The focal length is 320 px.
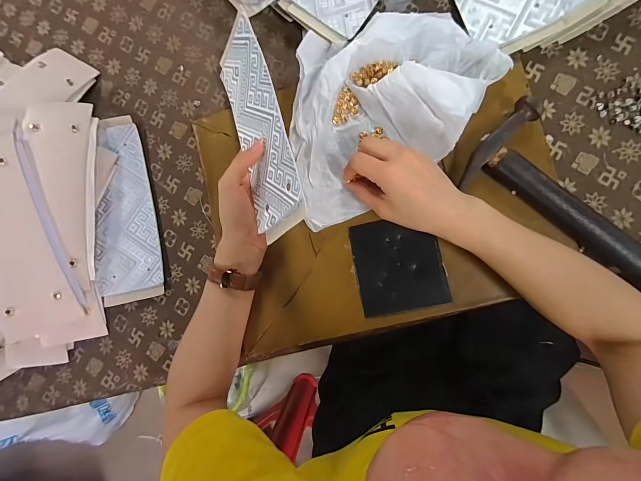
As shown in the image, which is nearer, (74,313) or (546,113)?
(546,113)

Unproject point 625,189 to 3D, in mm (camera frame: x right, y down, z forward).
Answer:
(337, -57, 353)

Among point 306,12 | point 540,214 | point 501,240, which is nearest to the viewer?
point 501,240

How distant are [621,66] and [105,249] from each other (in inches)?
26.01

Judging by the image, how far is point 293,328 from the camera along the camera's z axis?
0.394m

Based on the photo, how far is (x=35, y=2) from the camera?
0.473 m

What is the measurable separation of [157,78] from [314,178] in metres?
0.271

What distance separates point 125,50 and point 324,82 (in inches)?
12.09

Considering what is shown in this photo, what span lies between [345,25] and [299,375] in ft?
3.445

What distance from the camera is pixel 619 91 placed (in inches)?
13.97

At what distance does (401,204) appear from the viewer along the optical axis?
317 millimetres

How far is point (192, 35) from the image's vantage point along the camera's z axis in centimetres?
43.7

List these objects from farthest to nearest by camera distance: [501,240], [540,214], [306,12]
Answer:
[306,12] → [540,214] → [501,240]

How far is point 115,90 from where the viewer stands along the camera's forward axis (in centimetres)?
44.9

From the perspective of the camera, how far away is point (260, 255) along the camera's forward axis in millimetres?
370

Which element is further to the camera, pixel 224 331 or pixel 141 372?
pixel 141 372

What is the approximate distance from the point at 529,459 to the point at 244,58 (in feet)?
1.601

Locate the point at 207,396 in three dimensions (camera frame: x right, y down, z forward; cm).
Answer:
(-12.9, 17.9, 36.7)

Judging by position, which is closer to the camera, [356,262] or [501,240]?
[501,240]

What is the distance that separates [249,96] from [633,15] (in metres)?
0.438

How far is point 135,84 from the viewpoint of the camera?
447 millimetres

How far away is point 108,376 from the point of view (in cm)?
43.0

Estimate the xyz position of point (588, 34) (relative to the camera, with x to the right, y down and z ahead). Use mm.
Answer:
(303, -233, 362)
